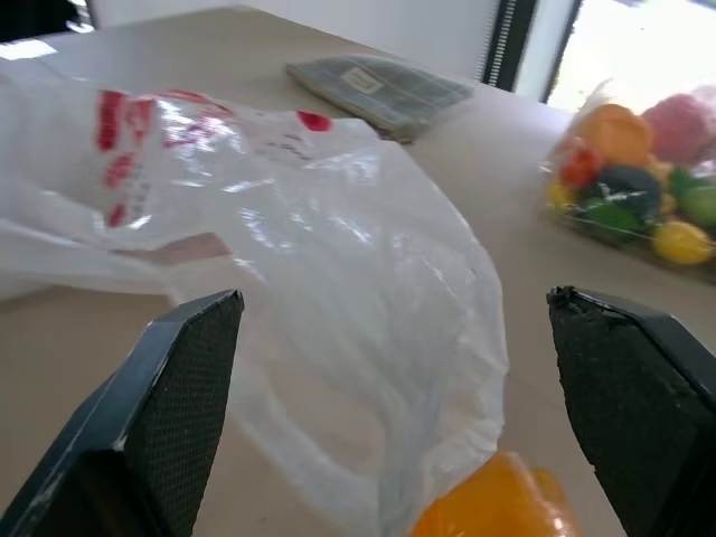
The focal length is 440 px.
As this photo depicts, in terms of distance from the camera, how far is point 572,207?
1.032ft

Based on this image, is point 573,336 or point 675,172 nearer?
point 573,336

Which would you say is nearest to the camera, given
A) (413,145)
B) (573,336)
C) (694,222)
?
(573,336)

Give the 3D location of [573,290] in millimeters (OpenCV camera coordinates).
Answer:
(46, 5, 91)

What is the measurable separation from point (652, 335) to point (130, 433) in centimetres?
7.7

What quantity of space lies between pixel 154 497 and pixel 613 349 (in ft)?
0.244

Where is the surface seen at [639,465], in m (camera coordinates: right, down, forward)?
(0.044, 0.030, 0.067)

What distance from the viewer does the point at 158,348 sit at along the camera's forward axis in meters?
0.068

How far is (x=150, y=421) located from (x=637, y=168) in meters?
0.323

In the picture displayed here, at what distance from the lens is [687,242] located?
276mm

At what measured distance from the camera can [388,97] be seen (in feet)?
1.491

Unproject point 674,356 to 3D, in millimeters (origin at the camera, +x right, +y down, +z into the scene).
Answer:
(47, 13, 64)

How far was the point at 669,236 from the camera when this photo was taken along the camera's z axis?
0.919 feet

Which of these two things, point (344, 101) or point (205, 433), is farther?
point (344, 101)

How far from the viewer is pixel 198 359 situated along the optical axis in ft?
0.248

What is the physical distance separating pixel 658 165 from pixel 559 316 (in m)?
0.256

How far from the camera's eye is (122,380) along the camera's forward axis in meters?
0.064

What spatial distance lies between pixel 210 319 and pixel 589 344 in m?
0.071

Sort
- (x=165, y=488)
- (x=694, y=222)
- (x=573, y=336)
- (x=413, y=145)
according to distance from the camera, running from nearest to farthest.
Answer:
1. (x=165, y=488)
2. (x=573, y=336)
3. (x=694, y=222)
4. (x=413, y=145)

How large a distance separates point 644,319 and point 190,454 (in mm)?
77

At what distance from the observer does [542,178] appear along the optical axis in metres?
0.373

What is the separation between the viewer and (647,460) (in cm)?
6.5

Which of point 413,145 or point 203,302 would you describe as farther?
point 413,145
